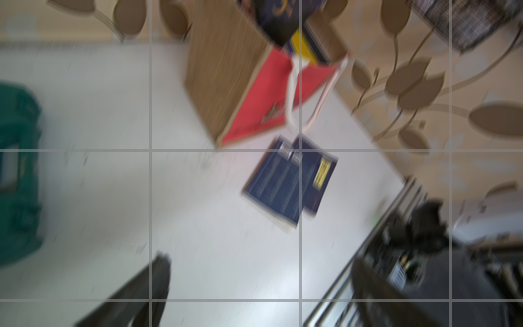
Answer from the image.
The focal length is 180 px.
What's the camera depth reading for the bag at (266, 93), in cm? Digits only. 32.3
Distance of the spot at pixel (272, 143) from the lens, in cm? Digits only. 49.2
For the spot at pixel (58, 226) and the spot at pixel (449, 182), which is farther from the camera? spot at pixel (449, 182)
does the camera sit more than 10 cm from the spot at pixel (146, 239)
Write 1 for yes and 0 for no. 1
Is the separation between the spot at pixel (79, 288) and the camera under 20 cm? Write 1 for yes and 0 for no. 0
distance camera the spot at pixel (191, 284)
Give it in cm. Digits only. 29.4
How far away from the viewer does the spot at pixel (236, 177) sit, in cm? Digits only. 40.7
